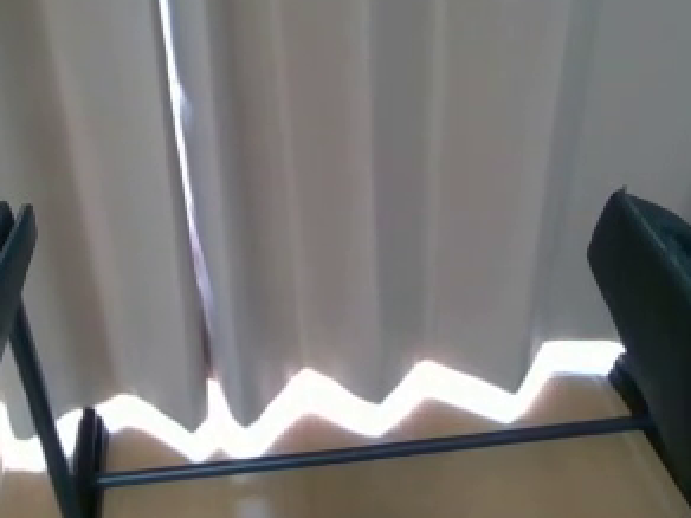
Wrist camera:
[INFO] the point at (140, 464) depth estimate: 100 cm
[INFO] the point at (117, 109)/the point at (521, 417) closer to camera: The point at (117, 109)
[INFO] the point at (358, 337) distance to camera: 100 cm
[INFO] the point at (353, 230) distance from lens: 90 cm
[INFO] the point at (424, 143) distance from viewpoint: 88 cm
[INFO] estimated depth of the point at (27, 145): 80 cm
